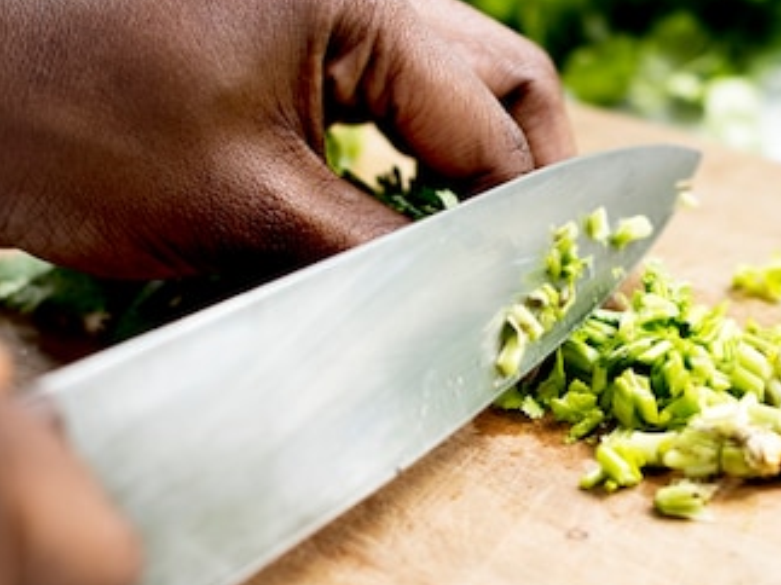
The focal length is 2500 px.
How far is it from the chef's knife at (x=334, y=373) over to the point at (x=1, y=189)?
4.5 inches

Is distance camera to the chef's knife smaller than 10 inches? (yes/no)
No

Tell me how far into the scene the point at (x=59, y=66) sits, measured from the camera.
24.8 inches

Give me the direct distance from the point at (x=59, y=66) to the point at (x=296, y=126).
2.4 inches

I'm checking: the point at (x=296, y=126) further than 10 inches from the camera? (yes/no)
Yes

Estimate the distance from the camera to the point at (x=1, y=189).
25.0 inches

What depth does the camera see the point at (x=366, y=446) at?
23.3 inches

